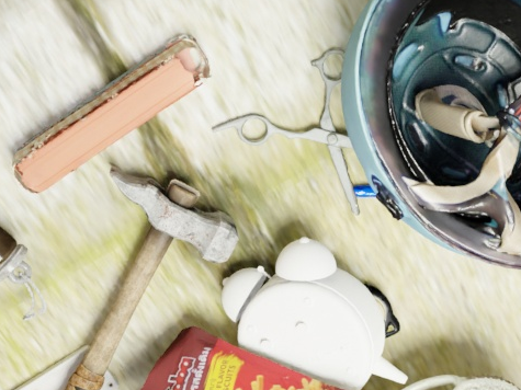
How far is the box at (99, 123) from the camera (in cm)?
82.2
